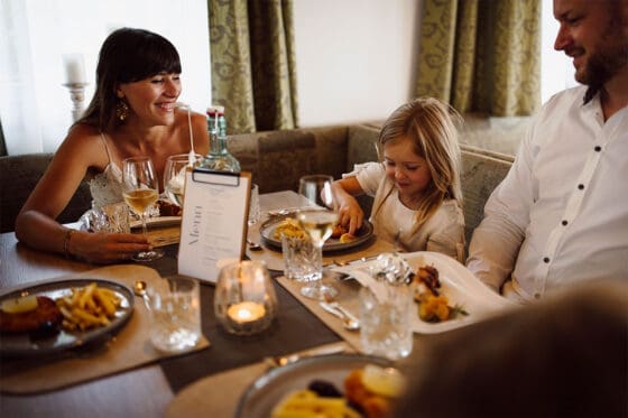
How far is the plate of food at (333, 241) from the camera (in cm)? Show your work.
Edge pixels: (259, 229), (374, 236)
Actual span parallel to the image plane ≈ 34.4 cm
Span in the image = √((374 − 259)² + (236 − 229)²) = 115 px
Focal length ≈ 520 px
Depth = focal length × actual span / span in the image = 520 × 34.4 / 115 = 155.5 cm
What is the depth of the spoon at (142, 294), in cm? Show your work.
Edge pixels: (142, 280), (148, 309)
Actual span parallel to the image plane ≈ 6.9 cm
Span in the image = √((148 − 142)² + (309 − 280)²) = 30 px
Depth = focal length × actual span / span in the image = 520 × 6.9 / 30 = 119.6 cm
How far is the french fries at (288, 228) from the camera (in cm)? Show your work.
Edge pixels: (274, 235), (306, 235)
Actual span parallel to the image plane ≈ 9.5 cm
Span in the image = 306 − 274 = 32 px
Depth = focal length × actual span / span in the image = 520 × 9.5 / 32 = 154.4 cm
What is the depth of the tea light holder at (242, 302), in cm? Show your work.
Edge pixels: (245, 260), (245, 335)
Actual span parallel to the image plane ≈ 14.9 cm
Span in the image = 335 − 260 = 75 px
Depth = focal length × actual span / span in the image = 520 × 14.9 / 75 = 103.3 cm
